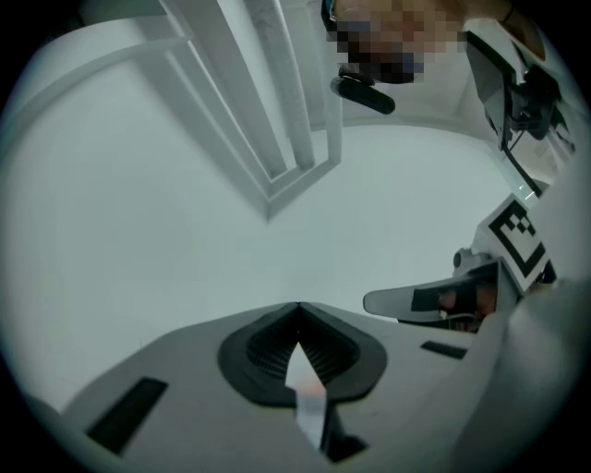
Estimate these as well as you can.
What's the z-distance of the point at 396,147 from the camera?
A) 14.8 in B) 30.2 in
B)

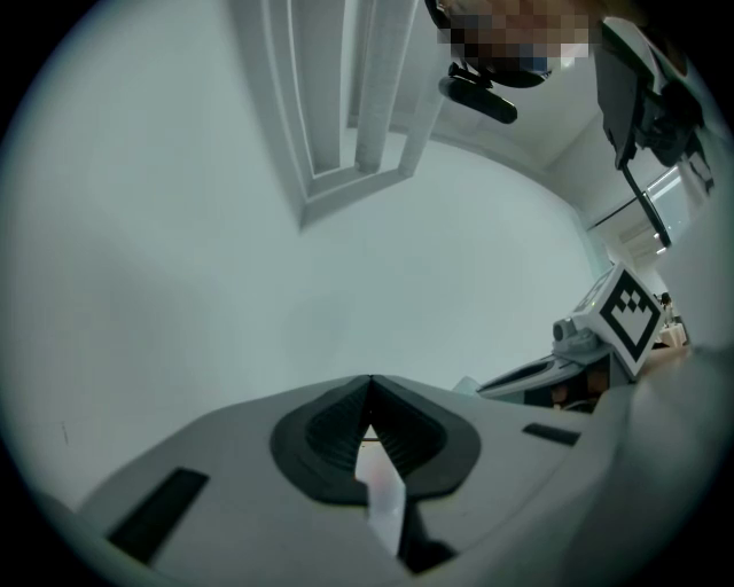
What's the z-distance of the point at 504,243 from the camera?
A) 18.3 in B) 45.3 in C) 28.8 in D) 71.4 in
C)

